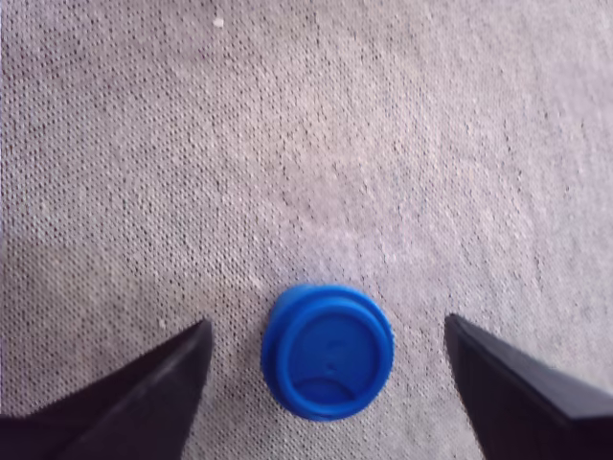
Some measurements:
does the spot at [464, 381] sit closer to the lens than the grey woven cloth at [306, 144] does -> Yes.
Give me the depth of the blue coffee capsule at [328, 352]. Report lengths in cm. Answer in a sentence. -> Relative to the camera, the blue coffee capsule at [328, 352] sits at a depth of 11.1 cm.
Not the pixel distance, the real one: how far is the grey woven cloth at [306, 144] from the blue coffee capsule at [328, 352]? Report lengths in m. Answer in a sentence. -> Going straight from the grey woven cloth at [306, 144] to the blue coffee capsule at [328, 352] covers 0.070 m.
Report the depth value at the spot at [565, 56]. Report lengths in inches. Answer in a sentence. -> The depth of the spot at [565, 56] is 6.5 in.
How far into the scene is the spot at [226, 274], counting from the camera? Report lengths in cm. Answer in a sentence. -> The spot at [226, 274] appears at a camera distance of 14.4 cm.
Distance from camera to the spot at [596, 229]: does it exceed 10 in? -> No.
